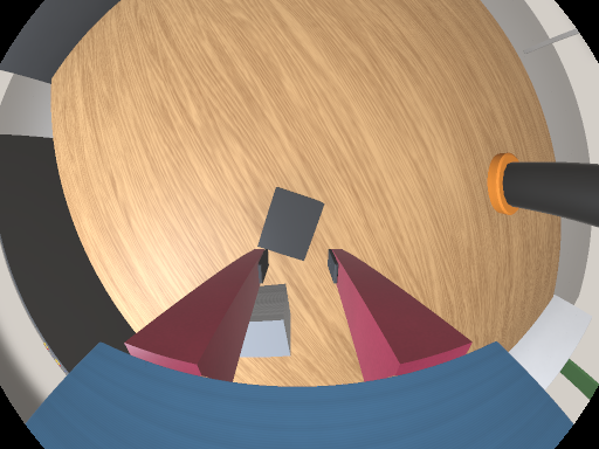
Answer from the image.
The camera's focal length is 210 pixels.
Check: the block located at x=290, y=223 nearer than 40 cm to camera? Yes
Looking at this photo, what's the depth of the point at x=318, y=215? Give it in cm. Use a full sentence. From the viewpoint of this photo, the point at x=318, y=215 is 17.6 cm away.
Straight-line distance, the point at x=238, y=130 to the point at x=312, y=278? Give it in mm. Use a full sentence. The actual distance between the point at x=238, y=130 and the point at x=312, y=278 is close to 171 mm.
